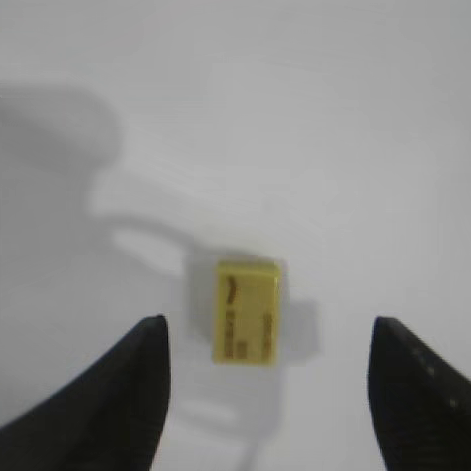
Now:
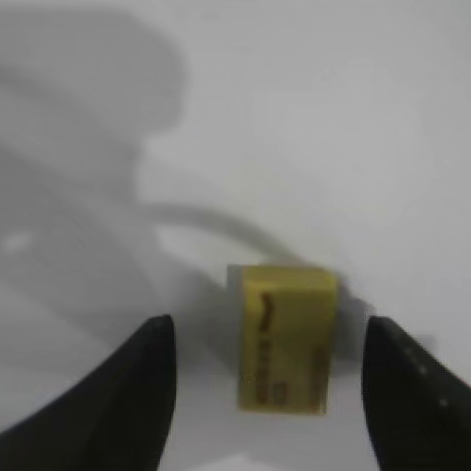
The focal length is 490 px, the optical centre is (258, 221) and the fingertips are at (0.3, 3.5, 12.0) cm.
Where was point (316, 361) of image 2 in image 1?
[266, 325]
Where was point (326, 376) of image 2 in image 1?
[274, 336]
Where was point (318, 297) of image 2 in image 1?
[267, 279]
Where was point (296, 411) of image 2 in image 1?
[253, 362]
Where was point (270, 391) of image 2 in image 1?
[234, 347]
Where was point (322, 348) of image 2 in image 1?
[271, 316]
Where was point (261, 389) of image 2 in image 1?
[228, 346]
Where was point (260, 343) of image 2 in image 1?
[227, 312]
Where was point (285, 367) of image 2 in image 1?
[245, 330]
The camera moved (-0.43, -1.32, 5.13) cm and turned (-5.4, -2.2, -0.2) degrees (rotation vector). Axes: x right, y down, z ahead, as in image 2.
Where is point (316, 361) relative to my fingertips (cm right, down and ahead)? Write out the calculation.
Match in image 1: (266, 325)
Lens distortion: small
Corrected for the turn = (266, 325) rotated by (5.4, 2.2, 0.2) degrees = (284, 278)
Disparity in y = 278 − 361 = -83 px
Pixels from centre = 278 − 221 = 57 px
Depth = (focal length × move down − pixels from centre × move ahead) ÷ disparity = (490 × (-1.32) − 57 × 5.13) ÷ (-83) = (-646.8 − 292.41) ÷ (-83) = -939.21 ÷ (-83) = 11.3 cm
Right of the camera = (x − centre x) × depth ÷ focal length = (316 − 258) × 11.3 ÷ 490 = 1.3 cm
Down from the camera = (y − centre y) × depth ÷ focal length = (361 − 221) × 11.3 ÷ 490 = 3.2 cm
From the fingertips = (right, down, depth) − fingertips = (1.3, 3.2, 11.3) − (0.3, 3.5, 12.0) = (1.0, -0.3, -0.7) cm
Would closing now pinch that exact spot? yes
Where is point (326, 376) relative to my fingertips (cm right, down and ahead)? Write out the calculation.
Match in image 1: (274, 336)
Lens distortion: small
Corrected for the turn = (274, 336) rotated by (5.4, 2.2, 0.2) degrees = (292, 288)
Disparity in y = 288 − 376 = -88 px
Pixels from centre = 288 − 221 = 67 px
Depth = (focal length × move down − pixels from centre × move ahead) ÷ disparity = (490 × (-1.32) − 67 × 5.13) ÷ (-88) = (-646.8 − 343.71) ÷ (-88) = -990.51 ÷ (-88) = 11.3 cm
Right of the camera = (x − centre x) × depth ÷ focal length = (326 − 258) × 11.3 ÷ 490 = 1.6 cm
Down from the camera = (y − centre y) × depth ÷ focal length = (376 − 221) × 11.3 ÷ 490 = 3.6 cm
From the fingertips = (right, down, depth) − fingertips = (1.6, 3.6, 11.3) − (0.3, 3.5, 12.0) = (1.3, 0.1, -0.7) cm
Would closing now pinch that exact spot? yes
